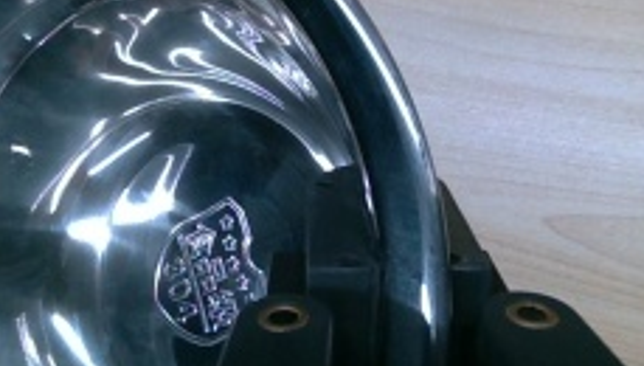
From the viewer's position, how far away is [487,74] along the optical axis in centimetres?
19.6

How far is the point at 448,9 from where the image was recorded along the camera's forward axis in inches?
8.00

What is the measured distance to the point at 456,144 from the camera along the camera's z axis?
19.3 centimetres

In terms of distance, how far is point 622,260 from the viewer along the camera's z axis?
17.9cm

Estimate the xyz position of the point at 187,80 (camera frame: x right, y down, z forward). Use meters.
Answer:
(-0.028, -0.021, 0.127)

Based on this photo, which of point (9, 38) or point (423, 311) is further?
point (9, 38)

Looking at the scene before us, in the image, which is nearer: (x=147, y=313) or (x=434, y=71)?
(x=147, y=313)

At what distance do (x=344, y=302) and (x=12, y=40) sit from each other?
0.331ft

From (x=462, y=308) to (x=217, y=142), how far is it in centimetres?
6.8

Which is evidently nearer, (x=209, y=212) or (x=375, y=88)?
(x=375, y=88)

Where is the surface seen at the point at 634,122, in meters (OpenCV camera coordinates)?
(0.096, -0.019, 0.186)

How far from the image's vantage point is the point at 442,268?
0.07 meters

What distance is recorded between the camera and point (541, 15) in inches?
7.79

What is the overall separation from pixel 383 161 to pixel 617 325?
0.440 feet

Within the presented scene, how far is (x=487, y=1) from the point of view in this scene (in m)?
0.20

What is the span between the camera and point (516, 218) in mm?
186

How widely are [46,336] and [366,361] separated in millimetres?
98

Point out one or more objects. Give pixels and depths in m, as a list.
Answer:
- steel (209,271): 0.124 m
